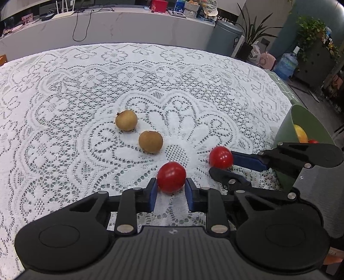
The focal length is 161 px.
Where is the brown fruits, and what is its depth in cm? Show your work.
Position in the image: (126, 120)
Opposite edges: (126, 109), (126, 131)
Size in pixels = 131 - 109 = 22 px
True size ~ 2.7 cm
Depth = focal length * true size / size in pixels = 161 * 2.7 / 22 = 19.8 cm
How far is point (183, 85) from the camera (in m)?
0.286
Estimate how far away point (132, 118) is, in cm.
19.1
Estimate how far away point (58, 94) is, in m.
0.207
